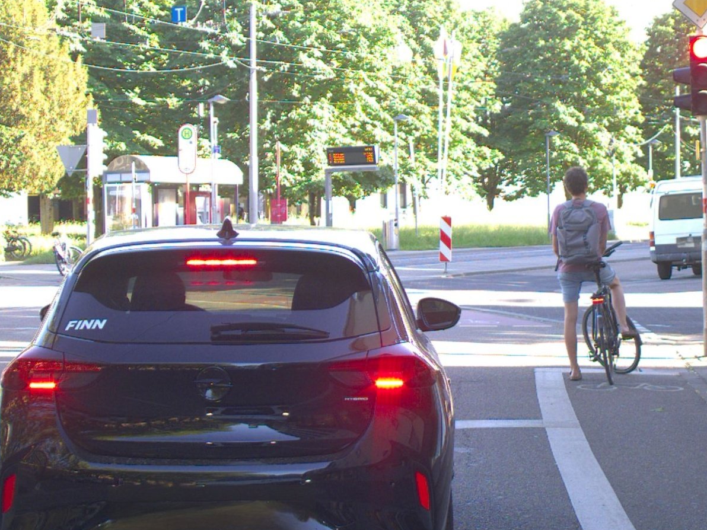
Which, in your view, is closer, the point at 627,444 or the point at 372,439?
the point at 372,439

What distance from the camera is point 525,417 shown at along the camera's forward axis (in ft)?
48.7

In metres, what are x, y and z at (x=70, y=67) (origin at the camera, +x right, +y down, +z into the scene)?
(-8.84, -6.12, 63.48)

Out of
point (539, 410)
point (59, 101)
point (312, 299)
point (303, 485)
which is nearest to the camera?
point (303, 485)

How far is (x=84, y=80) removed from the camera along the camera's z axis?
6374 cm

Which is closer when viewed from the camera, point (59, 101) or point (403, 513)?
point (403, 513)

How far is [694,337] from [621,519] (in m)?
14.3

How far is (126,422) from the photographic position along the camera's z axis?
7027 millimetres

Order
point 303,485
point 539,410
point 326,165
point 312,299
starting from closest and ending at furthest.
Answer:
point 303,485 → point 312,299 → point 539,410 → point 326,165

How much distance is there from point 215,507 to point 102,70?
5859cm

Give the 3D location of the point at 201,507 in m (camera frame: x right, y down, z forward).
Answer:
(-0.52, 0.82, 6.90)

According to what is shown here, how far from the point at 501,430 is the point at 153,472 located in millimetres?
7261

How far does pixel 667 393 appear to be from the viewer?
1700 centimetres

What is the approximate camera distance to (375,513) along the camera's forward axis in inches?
270

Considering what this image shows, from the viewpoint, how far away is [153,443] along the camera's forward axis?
6991mm

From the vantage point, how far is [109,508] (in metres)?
6.92

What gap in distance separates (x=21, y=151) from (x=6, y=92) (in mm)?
1965

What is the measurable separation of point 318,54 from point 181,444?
66825mm

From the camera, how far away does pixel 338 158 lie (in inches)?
3014

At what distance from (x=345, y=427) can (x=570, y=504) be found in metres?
3.77

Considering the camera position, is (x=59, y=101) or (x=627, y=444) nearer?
(x=627, y=444)

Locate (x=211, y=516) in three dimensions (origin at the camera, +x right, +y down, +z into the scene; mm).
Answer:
(-483, 848, 6909)

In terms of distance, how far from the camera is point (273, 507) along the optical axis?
690 centimetres
